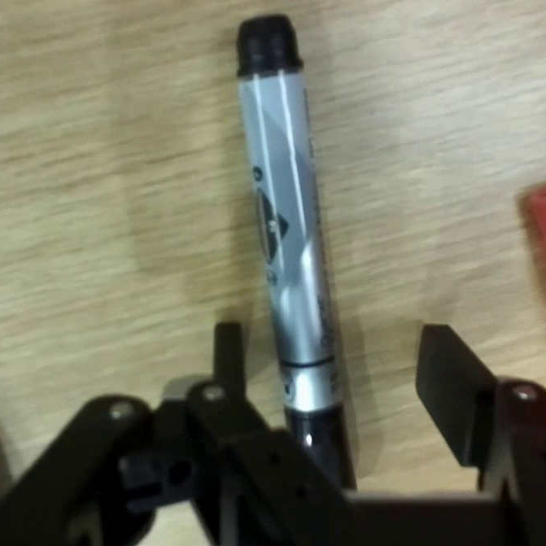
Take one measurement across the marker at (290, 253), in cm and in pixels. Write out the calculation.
Actual size ≈ 1.5 cm
Endpoints: (265, 257), (322, 249)
Size in pixels = √((322 − 265)² + (257 − 249)²) = 58 px
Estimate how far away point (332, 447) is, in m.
0.166
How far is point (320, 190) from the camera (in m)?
0.160
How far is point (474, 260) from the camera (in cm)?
17.0
